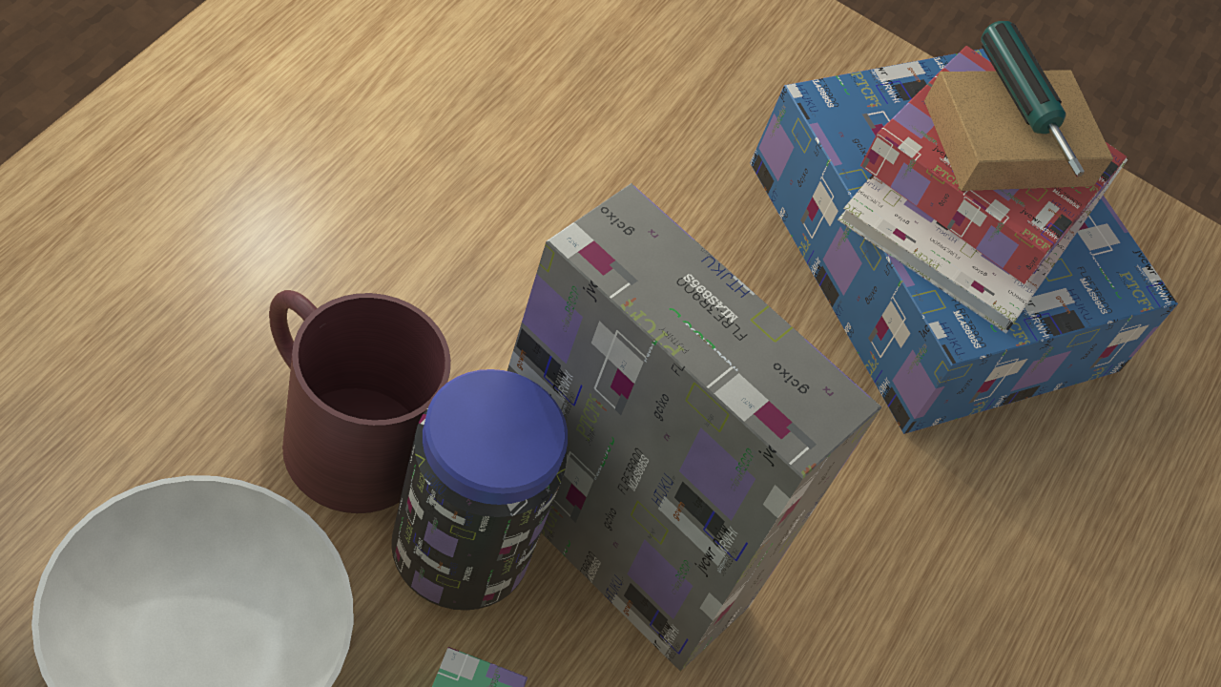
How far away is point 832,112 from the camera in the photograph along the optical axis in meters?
1.041

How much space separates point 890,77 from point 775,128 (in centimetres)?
8.3

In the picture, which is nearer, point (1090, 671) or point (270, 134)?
point (1090, 671)

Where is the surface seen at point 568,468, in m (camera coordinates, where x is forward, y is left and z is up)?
(0.856, 0.022, -0.066)

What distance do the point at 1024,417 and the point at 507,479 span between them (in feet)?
1.333

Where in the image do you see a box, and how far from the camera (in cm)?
(1004,138), 95.7 cm

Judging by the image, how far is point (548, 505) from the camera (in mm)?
815

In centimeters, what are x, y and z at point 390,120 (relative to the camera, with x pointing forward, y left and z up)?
(106.2, 14.3, 14.5)

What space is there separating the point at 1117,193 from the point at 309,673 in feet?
2.226

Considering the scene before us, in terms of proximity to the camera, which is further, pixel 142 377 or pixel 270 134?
pixel 270 134

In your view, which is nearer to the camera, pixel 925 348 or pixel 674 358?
pixel 674 358

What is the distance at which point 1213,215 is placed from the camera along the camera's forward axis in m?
2.319

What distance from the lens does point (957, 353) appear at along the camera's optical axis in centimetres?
95.2

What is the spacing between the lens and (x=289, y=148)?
3.385 ft

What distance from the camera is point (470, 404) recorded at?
0.798 metres

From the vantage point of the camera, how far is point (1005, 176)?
3.150 feet

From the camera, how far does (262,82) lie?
1057 millimetres

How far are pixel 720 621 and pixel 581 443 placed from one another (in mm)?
125

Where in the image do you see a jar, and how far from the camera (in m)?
[478, 489], 0.774 m
